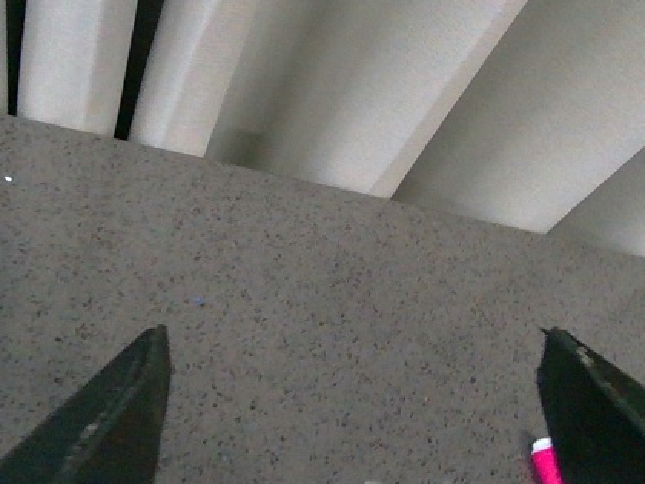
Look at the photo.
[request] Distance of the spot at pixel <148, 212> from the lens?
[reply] About 0.315 metres.
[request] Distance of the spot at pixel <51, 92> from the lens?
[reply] About 0.313 metres.
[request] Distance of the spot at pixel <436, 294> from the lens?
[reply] About 0.371 metres.
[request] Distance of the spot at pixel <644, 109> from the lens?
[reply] About 0.360 metres.
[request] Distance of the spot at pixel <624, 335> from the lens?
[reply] About 0.426 metres.
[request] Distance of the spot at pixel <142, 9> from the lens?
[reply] About 0.308 metres.
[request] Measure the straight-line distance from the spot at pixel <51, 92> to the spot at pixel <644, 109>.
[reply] About 0.332 metres.
